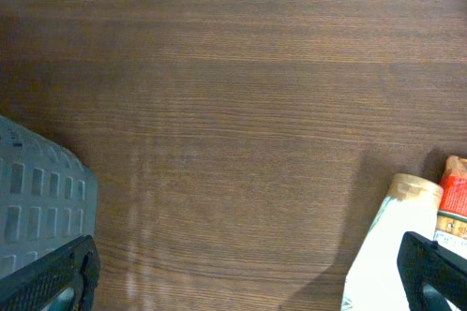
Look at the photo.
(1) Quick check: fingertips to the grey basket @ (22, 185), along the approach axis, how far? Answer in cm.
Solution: 13.7 cm.
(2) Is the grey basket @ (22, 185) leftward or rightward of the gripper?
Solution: Left.
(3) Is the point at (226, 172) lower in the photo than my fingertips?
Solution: No.
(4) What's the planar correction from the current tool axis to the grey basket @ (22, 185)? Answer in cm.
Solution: Left: 18.7 cm, then down: 6.9 cm.
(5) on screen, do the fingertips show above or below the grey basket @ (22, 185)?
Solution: Below.
